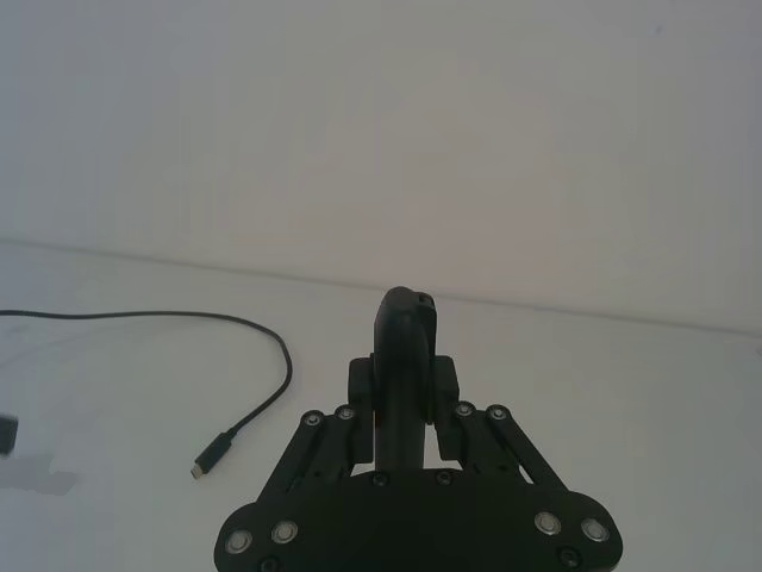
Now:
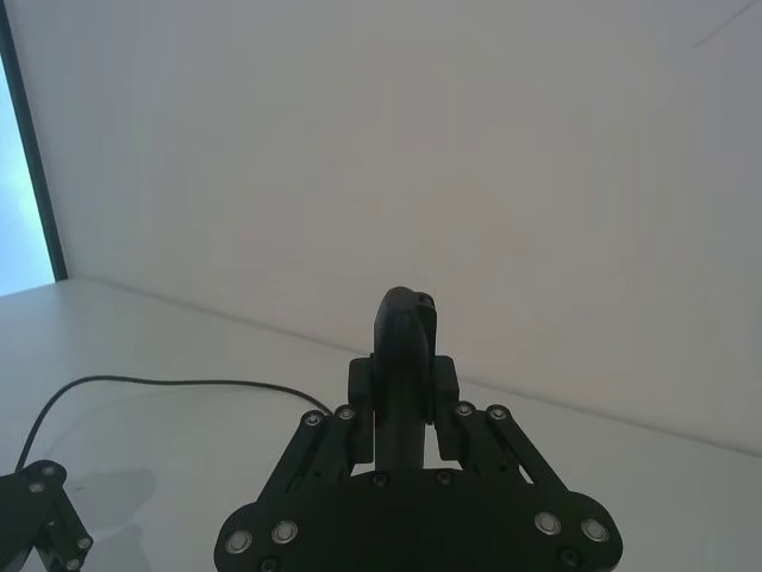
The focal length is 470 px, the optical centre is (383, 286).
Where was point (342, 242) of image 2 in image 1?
[259, 161]
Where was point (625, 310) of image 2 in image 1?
[538, 205]
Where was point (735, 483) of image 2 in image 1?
[632, 341]
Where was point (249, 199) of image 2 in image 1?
[148, 121]
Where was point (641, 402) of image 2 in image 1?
[553, 289]
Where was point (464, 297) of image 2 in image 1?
[390, 207]
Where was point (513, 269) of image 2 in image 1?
[435, 175]
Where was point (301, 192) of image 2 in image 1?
[209, 109]
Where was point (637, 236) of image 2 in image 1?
[547, 133]
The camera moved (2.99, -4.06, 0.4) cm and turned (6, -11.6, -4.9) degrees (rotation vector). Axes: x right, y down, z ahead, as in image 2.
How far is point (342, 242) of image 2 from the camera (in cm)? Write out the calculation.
In image 1: (259, 161)
Lens distortion: small
With the camera's turn undone = (259, 161) rotated by (-6, 11.6, 4.9) degrees = (367, 210)
Disparity in y = 210 - 242 = -32 px
Pixels from centre = 210 - 286 = -76 px
Depth = (focal length * move down - pixels from centre * move ahead) / disparity = (470 * (-4.06) - (-76) * 0.4) / (-32) = (-1908.2 - (-30.4)) / (-32) = -1877.8 / (-32) = 58.7 cm
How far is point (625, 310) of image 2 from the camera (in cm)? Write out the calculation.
In image 1: (538, 205)
Lens distortion: small
With the camera's turn undone = (538, 205) rotated by (-6, 11.6, 4.9) degrees = (655, 269)
Disparity in y = 269 - 310 = -41 px
Pixels from centre = 269 - 286 = -17 px
Depth = (focal length * move down - pixels from centre * move ahead) / disparity = (470 * (-4.06) - (-17) * 0.4) / (-41) = (-1908.2 - (-6.8)) / (-41) = -1901.4 / (-41) = 46.4 cm
